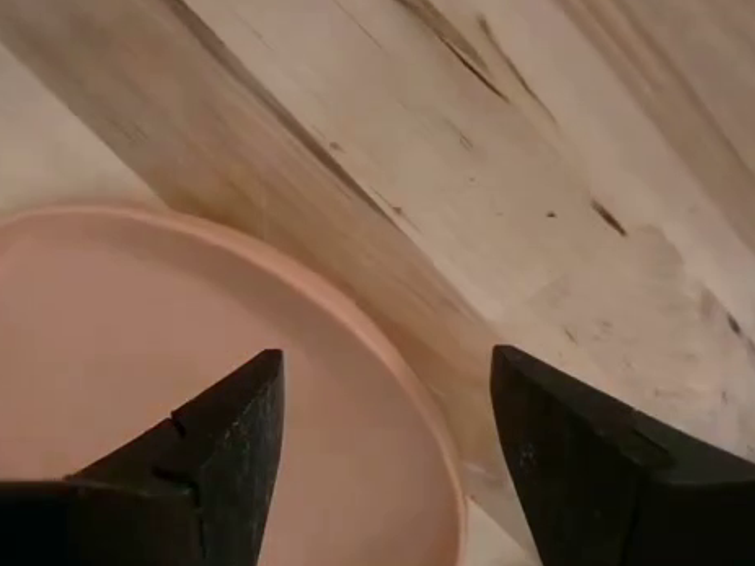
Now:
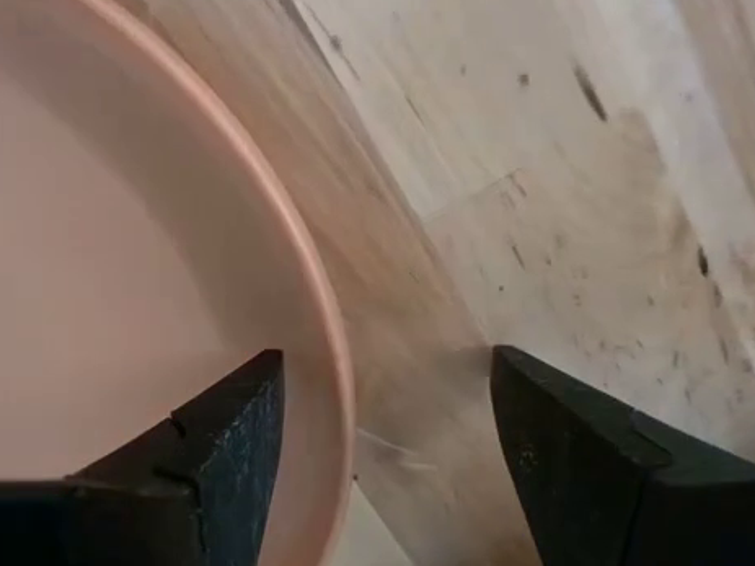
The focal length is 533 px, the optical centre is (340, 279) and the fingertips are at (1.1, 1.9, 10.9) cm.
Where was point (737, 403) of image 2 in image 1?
out of view
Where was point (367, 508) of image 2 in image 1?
[488, 520]
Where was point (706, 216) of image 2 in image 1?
[729, 290]
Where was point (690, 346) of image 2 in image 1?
[735, 386]
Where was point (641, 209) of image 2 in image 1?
[670, 293]
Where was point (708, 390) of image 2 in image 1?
out of view
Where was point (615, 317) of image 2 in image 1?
[663, 372]
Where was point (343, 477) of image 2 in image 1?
[456, 497]
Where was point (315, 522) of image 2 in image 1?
[448, 536]
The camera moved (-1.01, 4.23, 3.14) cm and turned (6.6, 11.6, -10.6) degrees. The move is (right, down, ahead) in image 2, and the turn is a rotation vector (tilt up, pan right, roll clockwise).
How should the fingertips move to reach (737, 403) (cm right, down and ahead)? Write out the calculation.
Match in image 1: out of view, so can't triangulate
Estimated depth: about 10.8 cm
Right of the camera: about 8.2 cm
Down from the camera: about 2.5 cm
Offset = (right, down, depth) - fingertips = (8.2, 2.5, 10.8) - (1.1, 1.9, 10.9) = (7.1, 0.6, -0.1) cm
Is that point where the fingertips would close? no
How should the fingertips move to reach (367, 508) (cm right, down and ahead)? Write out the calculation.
Match in image 1: (488, 520)
Lens distortion: small
Corrected for the turn = (488, 520) rotated by (-6.6, -11.6, 10.6) degrees = (329, 605)
Disparity in y = 605 - 508 = 97 px
Pixels from centre = 605 - 279 = 326 px
Depth = (focal length * move down - pixels from centre * move ahead) / disparity = (533 * 4.23 - 326 * 3.14) / 97 = (2254.59 - 1023.64) / 97 = 1230.95 / 97 = 12.7 cm
Right of the camera = (x - centre x) * depth / focal length = (367 - 340) * 12.7 / 533 = 0.6 cm
Down from the camera = (y - centre y) * depth / focal length = (508 - 279) * 12.7 / 533 = 5.5 cm
Offset = (right, down, depth) - fingertips = (0.6, 5.5, 12.7) - (1.1, 1.9, 10.9) = (-0.5, 3.6, 1.8) cm
Is that point where the fingertips would close? no
